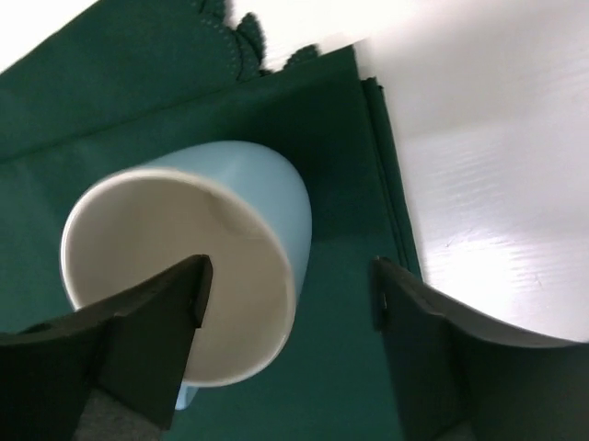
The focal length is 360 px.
depth to point x=380, y=228: 20.2 cm
estimated depth of point x=447, y=288: 21.8 cm
camera range to point x=57, y=50: 19.5 cm
depth reading for point x=317, y=402: 25.7 cm
